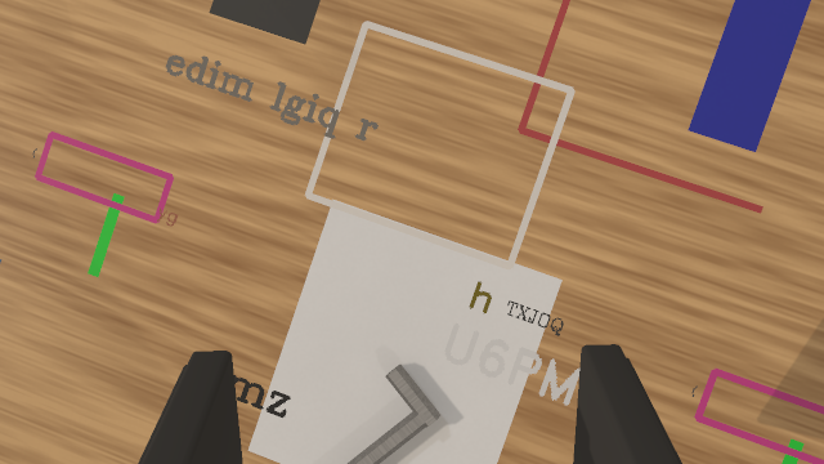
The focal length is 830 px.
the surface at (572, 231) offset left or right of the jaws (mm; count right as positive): 37
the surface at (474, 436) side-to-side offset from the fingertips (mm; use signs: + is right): 15
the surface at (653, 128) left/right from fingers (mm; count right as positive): 54
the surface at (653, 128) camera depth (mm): 181
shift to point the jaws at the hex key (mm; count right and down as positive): (0, 36)
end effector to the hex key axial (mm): 51
